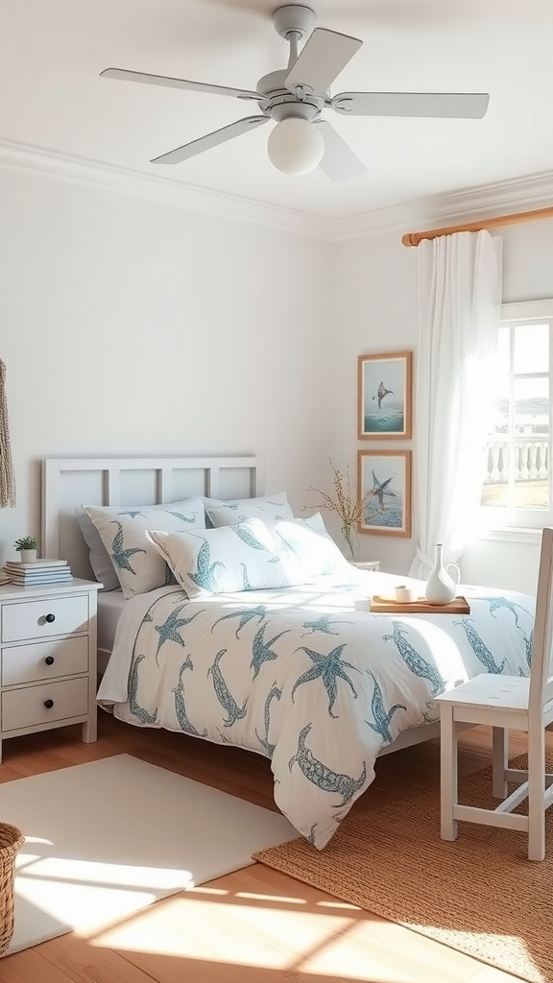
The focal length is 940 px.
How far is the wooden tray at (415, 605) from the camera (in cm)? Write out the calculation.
Endpoints: (369, 604), (470, 606)
True size ≈ 38.2 cm
Apparent size = √((470 - 369)² + (606 - 604)²) = 101 px
Distance = focal length · true size / apparent size = 940 · 38.2 / 101 = 355.5 cm
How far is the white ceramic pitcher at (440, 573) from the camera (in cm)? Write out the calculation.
Endpoints: (442, 545), (429, 602)
True size ≈ 22.7 cm
Apparent size = √((442 - 429)² + (602 - 545)²) = 58 px
Distance = focal length · true size / apparent size = 940 · 22.7 / 58 = 367.9 cm
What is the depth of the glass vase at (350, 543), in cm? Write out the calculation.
Endpoints: (346, 525), (357, 560)
True size ≈ 21.9 cm
Apparent size = √((357 - 346)² + (560 - 525)²) = 37 px
Distance = focal length · true size / apparent size = 940 · 21.9 / 37 = 556.4 cm
